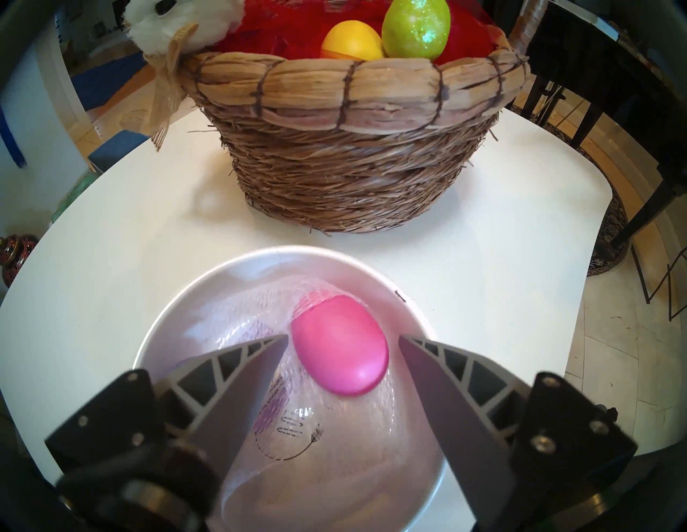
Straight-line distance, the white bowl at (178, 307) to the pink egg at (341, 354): 83 millimeters.
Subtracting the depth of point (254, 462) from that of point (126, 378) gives -53 millimeters.
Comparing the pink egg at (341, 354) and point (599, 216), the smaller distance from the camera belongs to the pink egg at (341, 354).
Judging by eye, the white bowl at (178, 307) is 121 millimeters from the camera.
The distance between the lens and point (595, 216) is 233 millimeters.
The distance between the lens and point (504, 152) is 275 millimeters.
